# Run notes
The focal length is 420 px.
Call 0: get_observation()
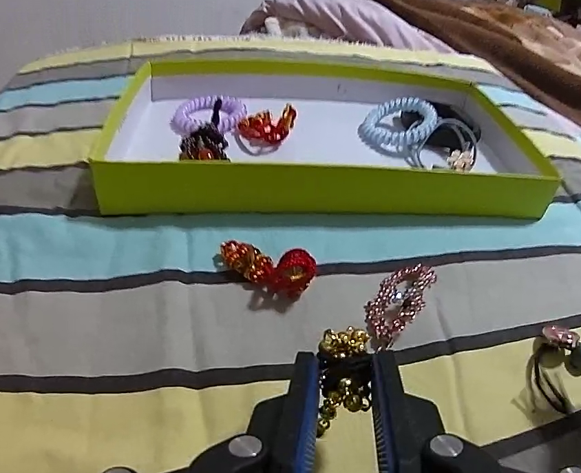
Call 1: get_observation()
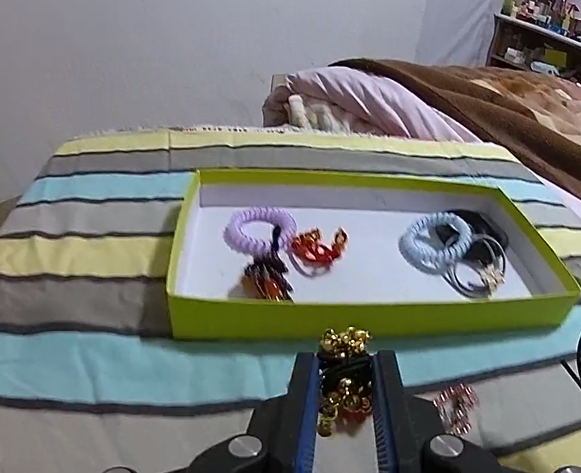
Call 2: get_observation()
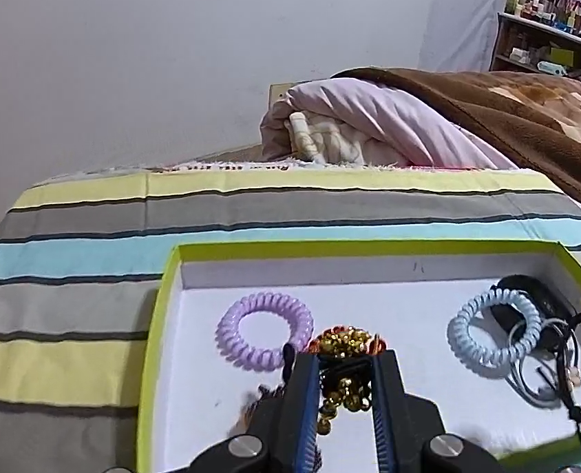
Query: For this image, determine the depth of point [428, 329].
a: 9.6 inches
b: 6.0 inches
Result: a
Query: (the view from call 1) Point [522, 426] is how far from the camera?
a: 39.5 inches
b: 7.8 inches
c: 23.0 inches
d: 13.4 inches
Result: b
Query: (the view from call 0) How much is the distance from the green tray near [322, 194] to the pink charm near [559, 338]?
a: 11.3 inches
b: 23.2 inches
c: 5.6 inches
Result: c
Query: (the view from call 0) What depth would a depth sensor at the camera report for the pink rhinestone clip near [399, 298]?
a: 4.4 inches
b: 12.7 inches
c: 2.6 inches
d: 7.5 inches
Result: d
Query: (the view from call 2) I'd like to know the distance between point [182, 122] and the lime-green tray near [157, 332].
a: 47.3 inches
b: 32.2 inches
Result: a
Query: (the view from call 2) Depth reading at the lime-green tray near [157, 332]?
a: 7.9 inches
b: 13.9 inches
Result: a
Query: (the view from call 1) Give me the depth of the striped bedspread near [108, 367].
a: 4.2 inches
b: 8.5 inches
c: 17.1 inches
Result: b
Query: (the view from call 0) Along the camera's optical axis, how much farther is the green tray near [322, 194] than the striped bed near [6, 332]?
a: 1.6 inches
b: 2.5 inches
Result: b
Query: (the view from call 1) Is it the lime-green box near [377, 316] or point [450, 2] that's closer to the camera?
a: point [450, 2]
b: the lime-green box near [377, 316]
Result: b
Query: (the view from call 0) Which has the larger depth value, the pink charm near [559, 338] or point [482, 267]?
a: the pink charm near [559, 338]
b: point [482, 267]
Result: b
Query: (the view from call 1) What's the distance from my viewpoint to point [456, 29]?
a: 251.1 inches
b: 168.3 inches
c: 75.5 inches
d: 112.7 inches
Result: c
